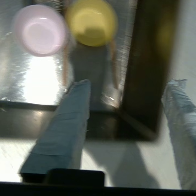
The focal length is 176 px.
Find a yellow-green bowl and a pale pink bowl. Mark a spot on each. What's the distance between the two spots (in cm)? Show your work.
Yellow-green bowl: pixel (91, 22), depth ≈ 47.0 cm
Pale pink bowl: pixel (40, 30), depth ≈ 44.8 cm
Offset in the image plane ≈ 13.1 cm
Depth offset = 47.0 − 44.8 = 2.2 cm
Distance = √(offset in the image plane² + depth offset²) = √(13.1² + 2.2²) = 13.3 cm
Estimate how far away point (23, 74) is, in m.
0.456
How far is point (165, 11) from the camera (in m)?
0.361
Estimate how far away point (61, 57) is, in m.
0.478
